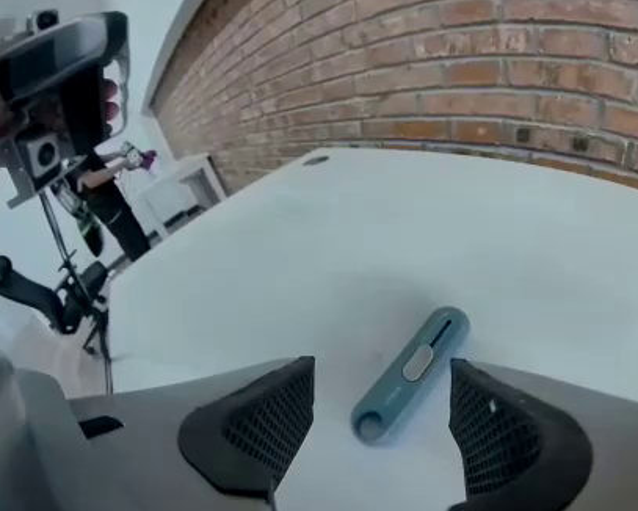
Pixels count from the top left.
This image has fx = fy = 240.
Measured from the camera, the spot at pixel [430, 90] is 0.381m away.
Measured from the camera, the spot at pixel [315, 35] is 0.477m away.
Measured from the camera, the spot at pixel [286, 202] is 0.404m away.
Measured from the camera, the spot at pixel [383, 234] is 0.256m away.
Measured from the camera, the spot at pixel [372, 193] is 0.338m away.
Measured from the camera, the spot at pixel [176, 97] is 1.452m away.
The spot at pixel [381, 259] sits 0.227m from the camera.
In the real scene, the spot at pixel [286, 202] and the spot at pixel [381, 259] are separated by 0.233m, point to point.
